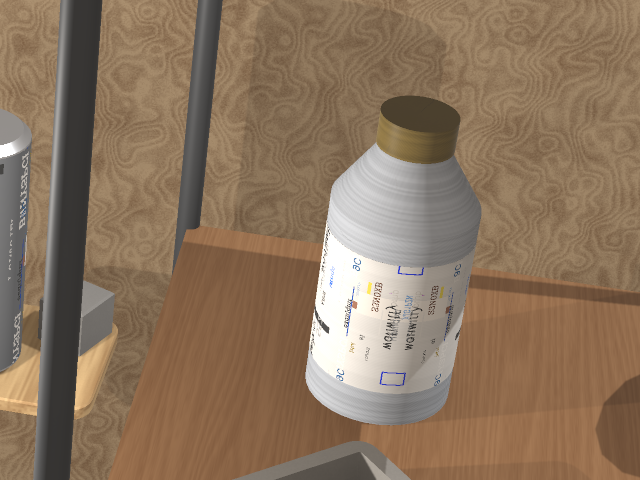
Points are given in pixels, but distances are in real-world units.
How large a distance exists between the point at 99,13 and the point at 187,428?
284mm

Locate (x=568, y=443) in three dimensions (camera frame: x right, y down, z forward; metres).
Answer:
(0.097, 0.080, 0.758)

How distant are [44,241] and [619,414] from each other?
743 millimetres

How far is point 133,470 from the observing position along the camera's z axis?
710mm

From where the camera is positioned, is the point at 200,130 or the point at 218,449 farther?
the point at 200,130

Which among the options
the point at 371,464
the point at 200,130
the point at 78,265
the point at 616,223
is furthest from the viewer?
the point at 616,223

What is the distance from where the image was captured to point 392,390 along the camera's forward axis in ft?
2.447

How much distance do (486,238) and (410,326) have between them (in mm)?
749

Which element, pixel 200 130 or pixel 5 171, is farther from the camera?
pixel 5 171

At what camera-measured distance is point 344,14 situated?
1.369m

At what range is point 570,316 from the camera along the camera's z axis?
0.841m

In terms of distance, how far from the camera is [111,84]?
4.535 ft

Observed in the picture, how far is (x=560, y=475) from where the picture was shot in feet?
2.426

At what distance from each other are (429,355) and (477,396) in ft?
0.150

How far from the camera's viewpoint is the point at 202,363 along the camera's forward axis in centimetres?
77.6

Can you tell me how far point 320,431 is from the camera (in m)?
0.745

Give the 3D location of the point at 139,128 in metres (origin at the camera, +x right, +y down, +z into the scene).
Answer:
(-0.131, -0.081, 1.402)
